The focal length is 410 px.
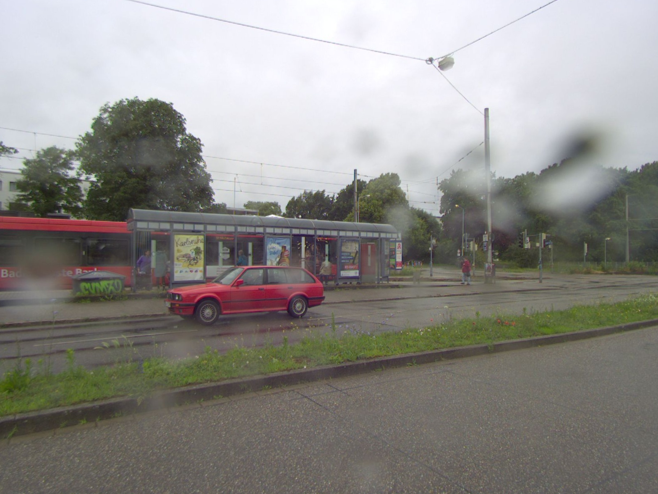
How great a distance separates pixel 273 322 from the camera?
1082 centimetres

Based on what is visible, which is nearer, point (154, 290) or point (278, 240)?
point (154, 290)

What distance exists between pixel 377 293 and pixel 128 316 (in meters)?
9.67

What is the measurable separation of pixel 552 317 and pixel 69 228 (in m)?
19.1

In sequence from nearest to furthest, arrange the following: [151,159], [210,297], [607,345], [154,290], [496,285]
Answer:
[607,345], [210,297], [154,290], [496,285], [151,159]

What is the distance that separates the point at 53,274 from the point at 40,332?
8.05 feet

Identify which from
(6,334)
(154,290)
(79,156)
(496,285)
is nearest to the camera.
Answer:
(154,290)

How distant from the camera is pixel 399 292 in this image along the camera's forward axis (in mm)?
17836

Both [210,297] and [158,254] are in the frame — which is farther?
[158,254]

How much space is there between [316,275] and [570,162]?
227 ft

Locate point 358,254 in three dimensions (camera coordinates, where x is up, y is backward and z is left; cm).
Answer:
(-35, -2090, -143)

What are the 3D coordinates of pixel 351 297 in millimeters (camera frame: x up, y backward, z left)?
(-1891, -16111, -848)

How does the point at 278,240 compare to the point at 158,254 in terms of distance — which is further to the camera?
the point at 278,240

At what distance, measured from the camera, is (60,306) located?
11679 millimetres

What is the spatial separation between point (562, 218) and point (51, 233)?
68853 millimetres

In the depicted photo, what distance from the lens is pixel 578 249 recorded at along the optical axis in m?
66.1

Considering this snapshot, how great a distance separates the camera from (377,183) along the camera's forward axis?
7487 cm

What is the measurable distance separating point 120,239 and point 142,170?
24.2 m

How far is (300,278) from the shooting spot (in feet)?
37.4

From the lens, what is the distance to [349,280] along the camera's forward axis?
20376 mm

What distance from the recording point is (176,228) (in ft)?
51.4

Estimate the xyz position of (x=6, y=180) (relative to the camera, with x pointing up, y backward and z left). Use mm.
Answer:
(9168, -57066, 46281)

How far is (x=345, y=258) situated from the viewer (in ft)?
66.2
